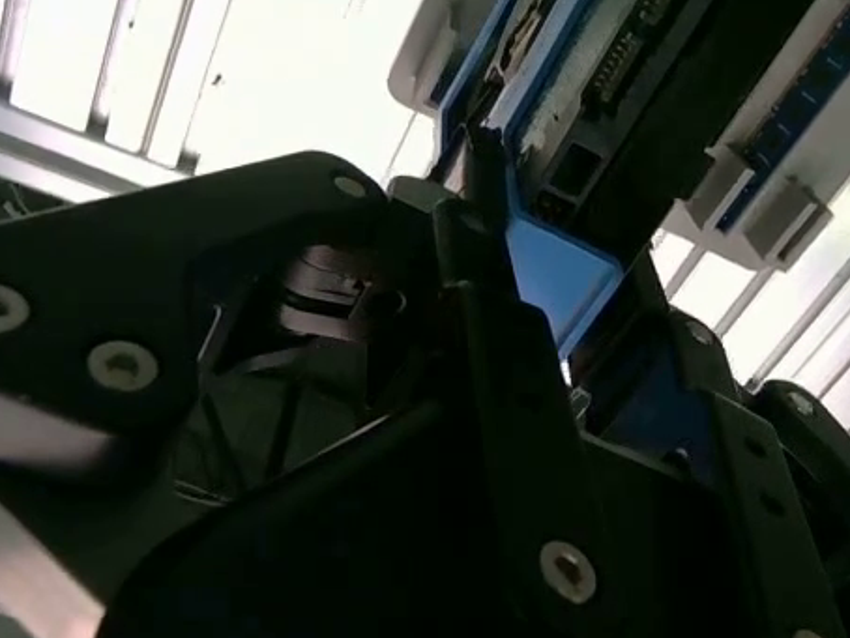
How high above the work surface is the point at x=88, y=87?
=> 0 mm
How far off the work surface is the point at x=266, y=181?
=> 226 mm
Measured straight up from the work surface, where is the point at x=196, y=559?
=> 278 mm
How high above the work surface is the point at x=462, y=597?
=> 277 mm
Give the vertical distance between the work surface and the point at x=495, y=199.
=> 206 mm
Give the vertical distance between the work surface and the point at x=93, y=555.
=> 278 mm
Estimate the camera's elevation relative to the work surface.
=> 318 mm
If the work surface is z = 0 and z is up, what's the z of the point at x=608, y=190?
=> 213 mm
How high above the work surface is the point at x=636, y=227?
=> 214 mm
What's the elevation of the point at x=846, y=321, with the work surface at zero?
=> 0 mm
